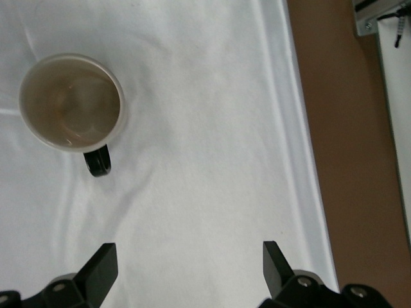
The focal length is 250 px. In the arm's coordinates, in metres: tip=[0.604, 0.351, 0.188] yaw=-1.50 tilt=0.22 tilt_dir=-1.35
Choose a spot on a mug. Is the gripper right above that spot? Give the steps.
Mug: pixel (70, 99)
Spot straight below the gripper: (168, 186)
Error right in the picture ~ -0.119 m
Error up in the picture ~ 0.118 m
Picture right, in the arm's axes = (cos(yaw), sin(yaw)) = (cos(-1.50), sin(-1.50)) = (0.071, -0.997)
Picture up, in the arm's axes = (-sin(yaw), cos(yaw)) = (0.997, 0.071)
Move = error right * picture right + error up * picture up = -0.119 * (0.071, -0.997) + 0.118 * (0.997, 0.071) = (0.109, 0.127) m
New position = tip + move = (0.604, 0.351) + (0.109, 0.127) = (0.713, 0.478) m
Distance to move = sqrt(0.109**2 + 0.127**2) = 0.167 m
Lined up (within 0.02 m)? 0.167 >= 0.02, so no
